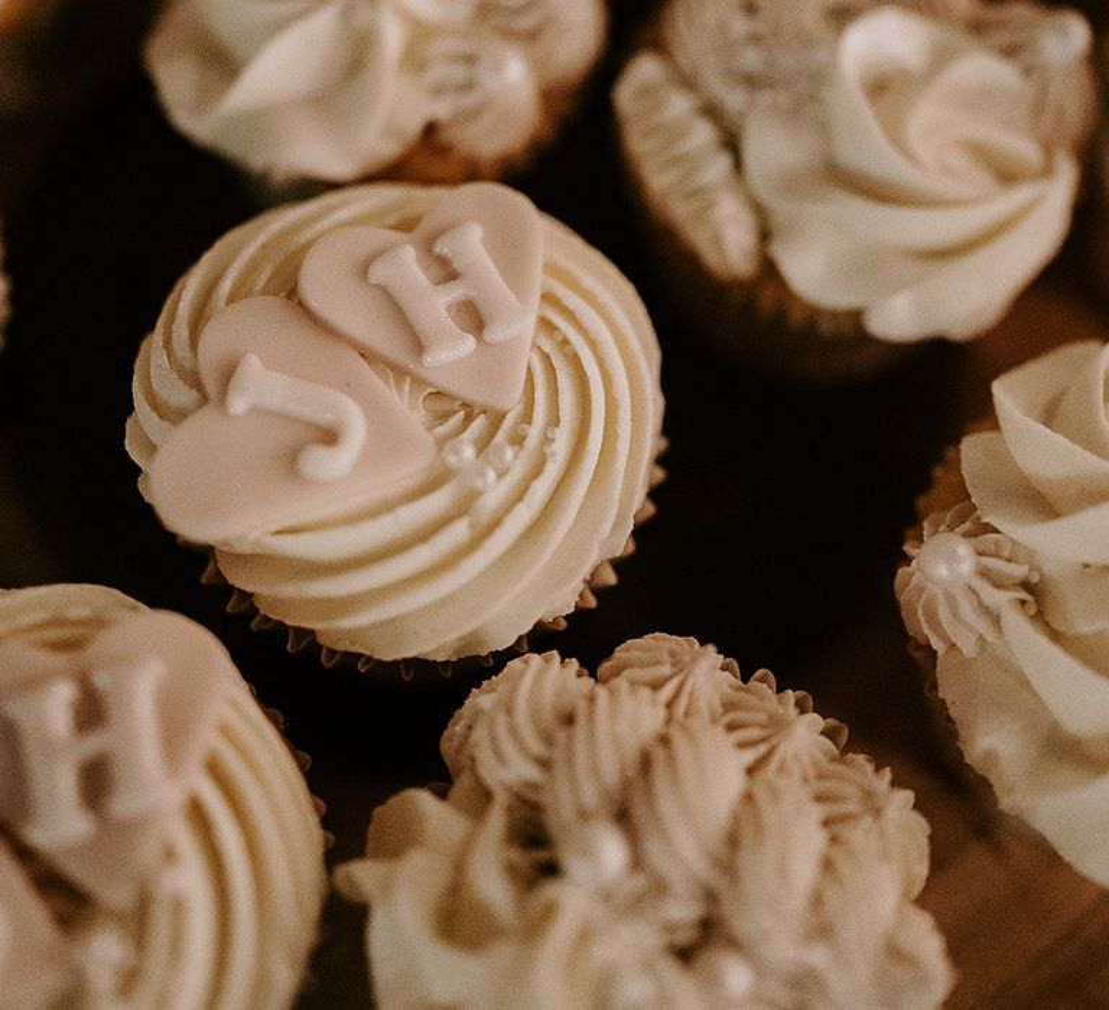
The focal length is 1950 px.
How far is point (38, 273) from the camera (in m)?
0.32
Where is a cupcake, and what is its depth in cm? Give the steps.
Location: (649, 852)
Opposite edges: (345, 864), (926, 860)
Apparent size = sqrt((926 - 345)^2 + (864 - 860)^2) = 581 px
Real size: about 6.8 cm
Depth = focal length * real size / apparent size = 1950 * 6.8 / 581 = 22.8 cm
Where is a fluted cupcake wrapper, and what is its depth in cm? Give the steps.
Location: (432, 665)
Opposite edges: (250, 626), (618, 579)
Apparent size = sqrt((618 - 250)^2 + (626 - 579)^2) = 371 px
Real size: about 5.3 cm
Depth = focal length * real size / apparent size = 1950 * 5.3 / 371 = 27.9 cm
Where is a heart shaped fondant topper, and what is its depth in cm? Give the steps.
Location: (279, 429)
Opposite edges: (152, 495), (380, 380)
Apparent size = sqrt((380 - 152)^2 + (495 - 380)^2) = 255 px
Real size: about 3.2 cm
Depth = focal length * real size / apparent size = 1950 * 3.2 / 255 = 24.5 cm
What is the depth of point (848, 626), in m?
0.30
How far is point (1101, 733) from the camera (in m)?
0.25
